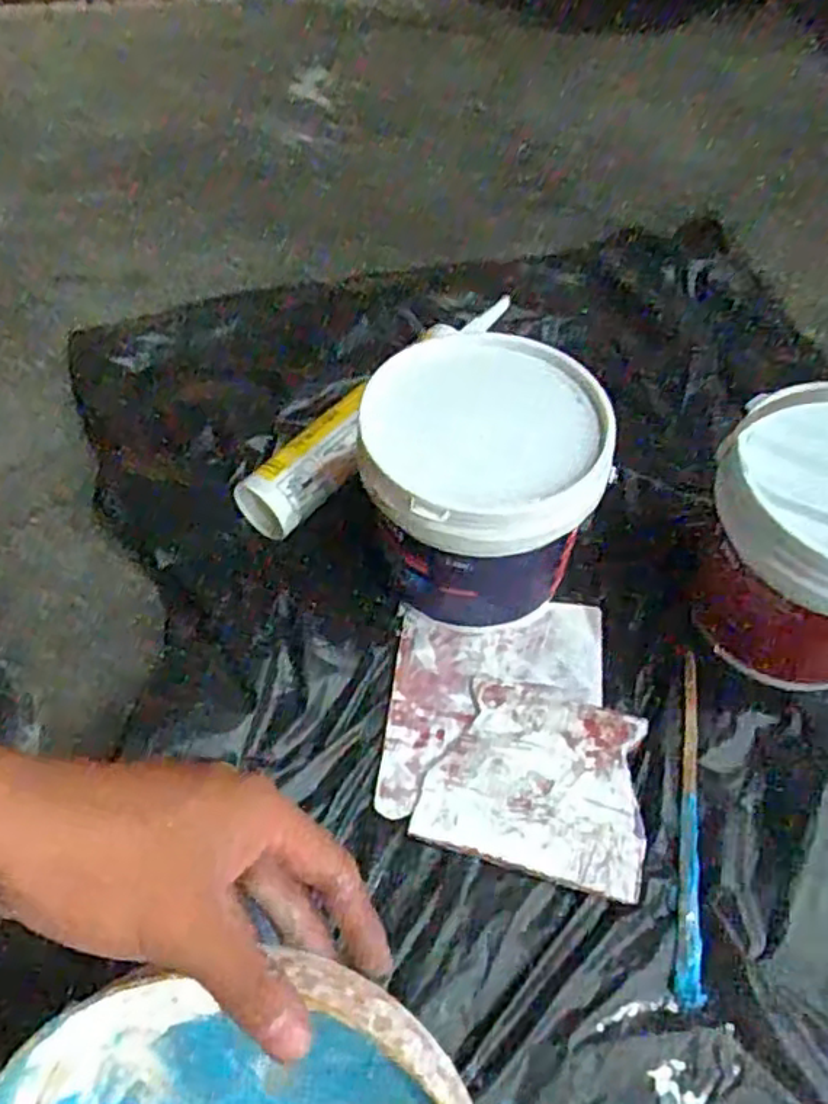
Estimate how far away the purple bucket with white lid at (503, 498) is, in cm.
51.5
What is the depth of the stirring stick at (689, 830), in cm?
45.9
